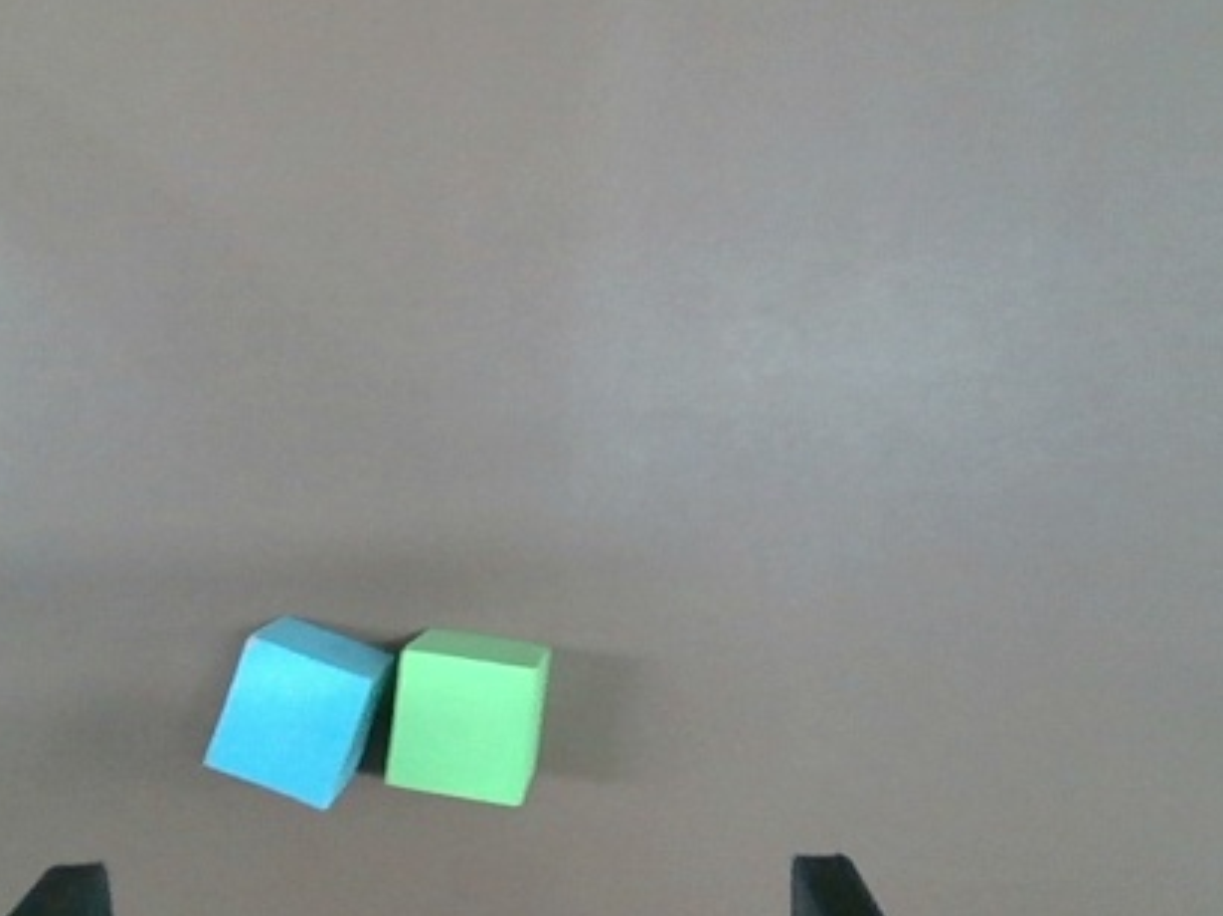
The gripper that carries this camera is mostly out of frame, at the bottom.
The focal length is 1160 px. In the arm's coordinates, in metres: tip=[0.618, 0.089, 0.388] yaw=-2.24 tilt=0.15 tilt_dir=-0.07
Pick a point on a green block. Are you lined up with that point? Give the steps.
Green block: at (469, 702)
Where the gripper would land: (572, 587)
Error right in the image ≈ -0.041 m
Error up in the image ≈ -0.043 m
Image right, in the arm's axes = (cos(yaw), sin(yaw)) = (cos(-2.24), sin(-2.24)) = (-0.620, -0.784)
Image up, in the arm's axes = (-sin(yaw), cos(yaw)) = (0.784, -0.620)
Move = error right · image right + error up · image up = -0.041 · (-0.620, -0.784) + (-0.043) · (0.784, -0.620) = (-0.008, 0.059) m
Goal = tip + move = (0.618, 0.089) + (-0.008, 0.059) = (0.610, 0.148) m
Distance to move = √((-0.008)² + 0.059²) = 0.060 m
Lined up (within 0.02 m)? 0.060 ≥ 0.02, so no
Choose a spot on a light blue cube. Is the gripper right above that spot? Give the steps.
Light blue cube: at (296, 720)
Where the gripper would land: (572, 587)
Error right in the image ≈ -0.117 m
Error up in the image ≈ -0.052 m
Image right, in the arm's axes = (cos(yaw), sin(yaw)) = (cos(-2.24), sin(-2.24)) = (-0.620, -0.784)
Image up, in the arm's axes = (-sin(yaw), cos(yaw)) = (0.784, -0.620)
Move = error right · image right + error up · image up = -0.117 · (-0.620, -0.784) + (-0.052) · (0.784, -0.620) = (0.032, 0.124) m
Goal = tip + move = (0.618, 0.089) + (0.032, 0.124) = (0.650, 0.213) m
Distance to move = √(0.032² + 0.124²) = 0.128 m
Lined up (within 0.02 m)? 0.128 ≥ 0.02, so no
